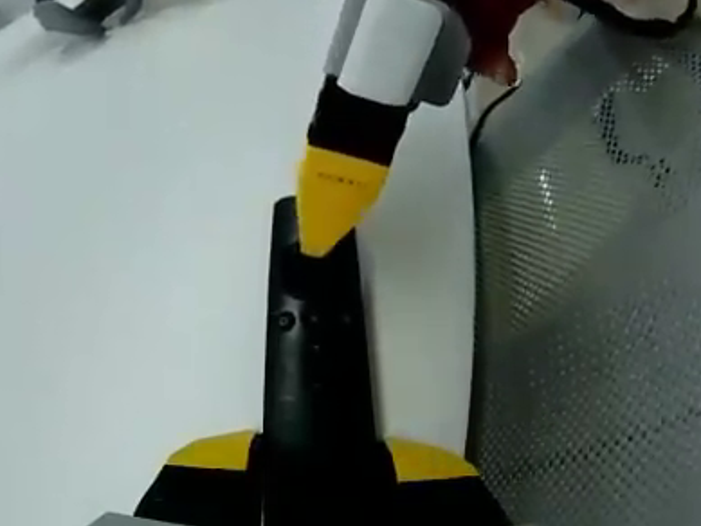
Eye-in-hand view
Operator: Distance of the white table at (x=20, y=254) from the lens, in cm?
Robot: Looks like 15.9 cm.
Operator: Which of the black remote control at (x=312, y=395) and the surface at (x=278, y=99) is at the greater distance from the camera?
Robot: The surface at (x=278, y=99) is the more distant one.
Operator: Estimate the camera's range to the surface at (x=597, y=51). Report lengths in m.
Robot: The depth is 0.143 m.
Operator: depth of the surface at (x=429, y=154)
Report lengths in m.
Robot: I'd estimate 0.226 m.
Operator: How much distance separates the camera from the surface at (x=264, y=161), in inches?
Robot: 8.4 in.
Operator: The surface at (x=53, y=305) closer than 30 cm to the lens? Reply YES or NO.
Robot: YES.
